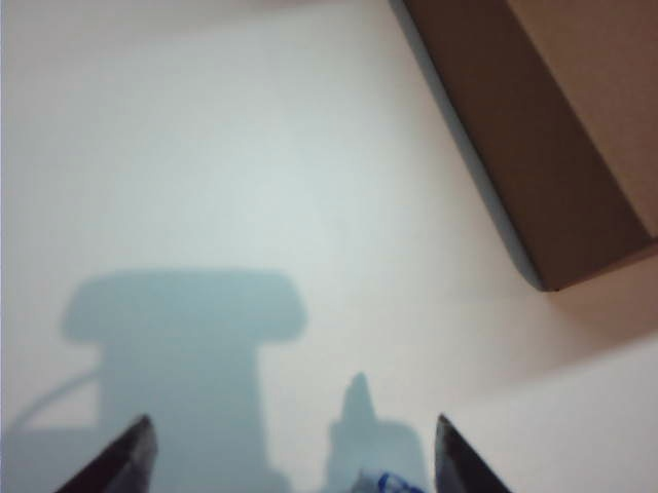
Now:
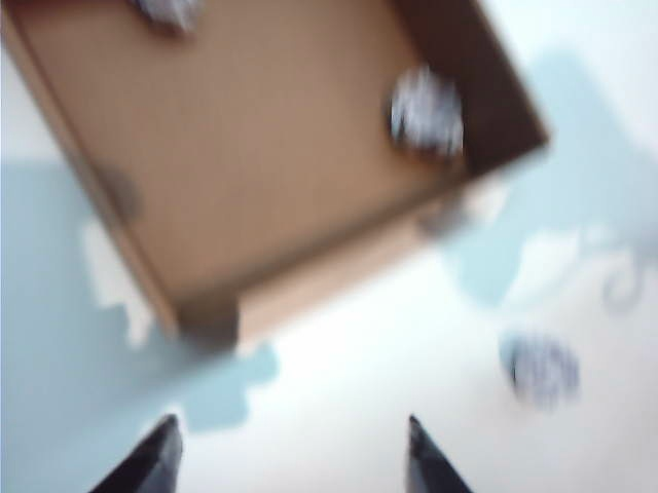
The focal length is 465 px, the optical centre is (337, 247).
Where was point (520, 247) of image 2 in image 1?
out of view
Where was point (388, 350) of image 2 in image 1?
out of view
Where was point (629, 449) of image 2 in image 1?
out of view
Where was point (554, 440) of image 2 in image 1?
out of view
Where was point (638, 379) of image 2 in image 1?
out of view
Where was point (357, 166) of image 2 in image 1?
out of view
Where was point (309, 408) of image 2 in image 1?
out of view
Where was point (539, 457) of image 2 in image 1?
out of view
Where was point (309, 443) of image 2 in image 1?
out of view
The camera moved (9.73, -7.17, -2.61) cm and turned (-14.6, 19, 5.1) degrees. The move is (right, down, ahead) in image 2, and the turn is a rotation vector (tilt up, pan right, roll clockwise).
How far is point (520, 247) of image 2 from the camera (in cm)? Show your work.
Match in image 1: out of view, so can't triangulate
Depth by eye: about 29.9 cm
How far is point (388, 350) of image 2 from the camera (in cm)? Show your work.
Match in image 1: out of view, so can't triangulate
Depth by eye: about 26.2 cm
